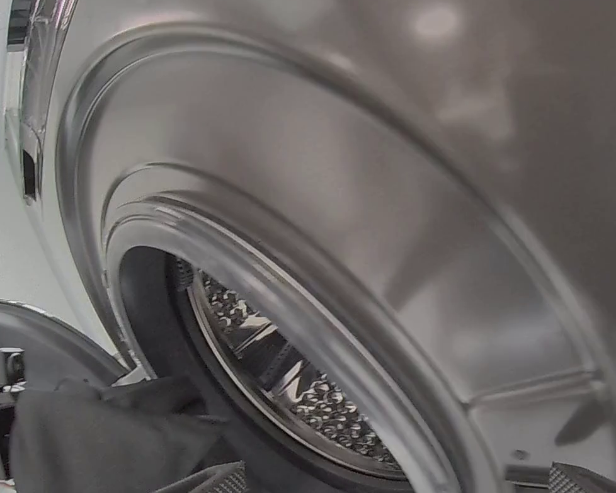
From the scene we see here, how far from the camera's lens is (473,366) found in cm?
7.5

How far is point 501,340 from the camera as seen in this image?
0.217ft

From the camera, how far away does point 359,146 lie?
71mm

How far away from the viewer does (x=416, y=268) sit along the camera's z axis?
75 millimetres

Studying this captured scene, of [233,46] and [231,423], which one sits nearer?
[233,46]

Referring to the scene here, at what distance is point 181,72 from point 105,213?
5.87 inches

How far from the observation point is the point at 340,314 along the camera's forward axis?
0.100m

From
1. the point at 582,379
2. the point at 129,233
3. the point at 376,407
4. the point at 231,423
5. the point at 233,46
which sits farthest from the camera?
the point at 231,423

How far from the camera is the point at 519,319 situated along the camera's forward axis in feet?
0.199

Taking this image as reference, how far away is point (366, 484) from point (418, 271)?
305 mm

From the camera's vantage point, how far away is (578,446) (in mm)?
57

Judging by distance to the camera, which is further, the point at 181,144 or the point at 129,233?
the point at 129,233

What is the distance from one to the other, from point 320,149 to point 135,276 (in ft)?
0.774

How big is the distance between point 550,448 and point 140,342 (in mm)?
338

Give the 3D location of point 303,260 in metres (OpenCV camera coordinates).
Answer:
(-0.001, 0.004, 0.102)

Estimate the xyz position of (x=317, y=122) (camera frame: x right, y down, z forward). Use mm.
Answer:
(1, -28, 75)

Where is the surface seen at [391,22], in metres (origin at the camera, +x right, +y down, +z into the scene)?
(0.013, -0.040, 0.052)

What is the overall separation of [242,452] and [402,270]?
1.150 ft

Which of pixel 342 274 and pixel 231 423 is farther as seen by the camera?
pixel 231 423

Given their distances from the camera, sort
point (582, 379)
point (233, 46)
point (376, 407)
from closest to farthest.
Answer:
point (582, 379)
point (233, 46)
point (376, 407)

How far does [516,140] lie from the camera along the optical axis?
5.0 cm

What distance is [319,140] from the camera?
0.254 feet

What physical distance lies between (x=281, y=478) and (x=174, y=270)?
247 millimetres
